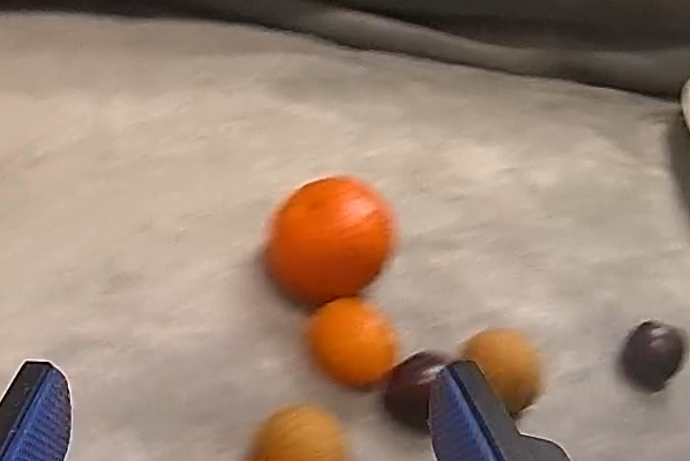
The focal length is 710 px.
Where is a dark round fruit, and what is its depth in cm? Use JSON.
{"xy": [409, 384], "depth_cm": 19.8}
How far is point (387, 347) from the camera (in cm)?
20.4
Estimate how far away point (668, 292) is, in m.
0.26
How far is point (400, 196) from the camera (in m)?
0.27
